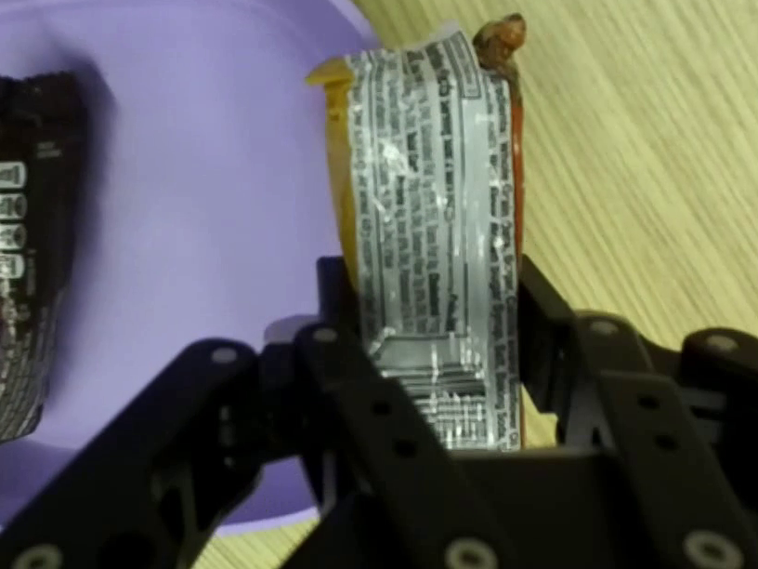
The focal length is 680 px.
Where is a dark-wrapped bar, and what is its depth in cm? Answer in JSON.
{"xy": [21, 262], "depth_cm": 18.7}
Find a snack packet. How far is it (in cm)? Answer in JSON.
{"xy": [426, 178], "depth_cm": 13.9}
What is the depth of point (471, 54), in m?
0.141
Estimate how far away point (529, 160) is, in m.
0.207
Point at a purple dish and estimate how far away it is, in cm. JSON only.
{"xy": [203, 178], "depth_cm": 21.1}
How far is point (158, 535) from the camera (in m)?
0.082
